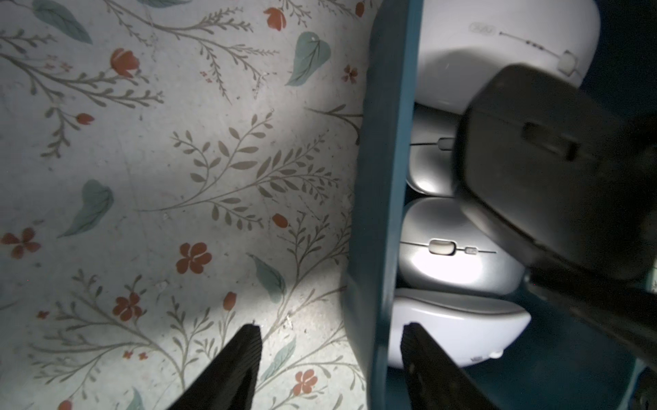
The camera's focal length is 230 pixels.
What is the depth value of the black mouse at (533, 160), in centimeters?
7.3
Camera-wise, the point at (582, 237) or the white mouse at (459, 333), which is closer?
point at (582, 237)
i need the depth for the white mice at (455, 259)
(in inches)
5.3
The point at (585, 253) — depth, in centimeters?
7.3
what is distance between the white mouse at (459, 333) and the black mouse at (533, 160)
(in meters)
0.092
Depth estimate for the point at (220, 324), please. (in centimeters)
12.5
